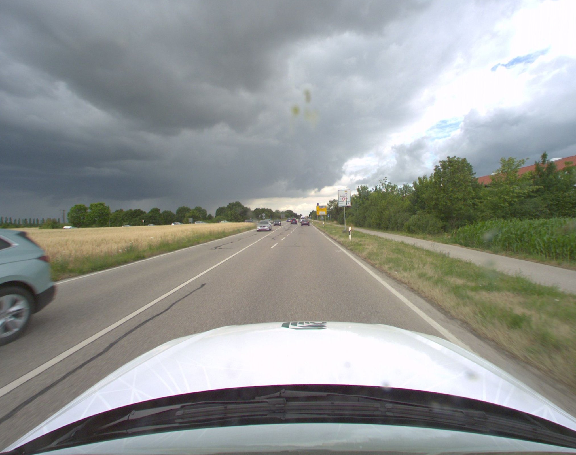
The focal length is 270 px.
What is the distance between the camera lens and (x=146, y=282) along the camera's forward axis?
7352 mm

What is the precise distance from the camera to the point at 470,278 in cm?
573

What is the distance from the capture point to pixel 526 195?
79.1 ft

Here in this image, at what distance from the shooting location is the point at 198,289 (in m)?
6.36

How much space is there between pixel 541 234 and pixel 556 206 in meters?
17.0

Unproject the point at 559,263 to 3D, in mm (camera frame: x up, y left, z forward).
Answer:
(-1128, -8698, 8414)

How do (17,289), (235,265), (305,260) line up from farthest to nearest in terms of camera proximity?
(305,260) → (235,265) → (17,289)

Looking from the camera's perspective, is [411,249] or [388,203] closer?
[411,249]

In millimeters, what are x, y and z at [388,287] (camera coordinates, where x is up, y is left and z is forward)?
(-1276, -2184, 5876)

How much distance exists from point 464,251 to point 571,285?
6402 millimetres

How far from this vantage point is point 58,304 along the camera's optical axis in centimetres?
460

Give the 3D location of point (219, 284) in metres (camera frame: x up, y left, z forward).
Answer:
(-1.32, 1.61, 6.66)

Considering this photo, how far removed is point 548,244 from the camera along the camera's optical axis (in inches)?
385

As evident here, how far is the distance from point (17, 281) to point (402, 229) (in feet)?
89.3

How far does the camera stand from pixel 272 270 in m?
8.30

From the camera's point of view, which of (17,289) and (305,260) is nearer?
(17,289)

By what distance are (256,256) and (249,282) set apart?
459 cm

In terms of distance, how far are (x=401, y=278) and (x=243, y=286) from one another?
3.71 metres

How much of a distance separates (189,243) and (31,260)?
15074 millimetres

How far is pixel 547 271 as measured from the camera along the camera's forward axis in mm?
7525

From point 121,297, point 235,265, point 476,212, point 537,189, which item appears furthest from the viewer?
point 476,212

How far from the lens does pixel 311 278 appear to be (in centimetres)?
708

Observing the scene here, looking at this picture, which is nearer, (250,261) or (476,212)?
(250,261)
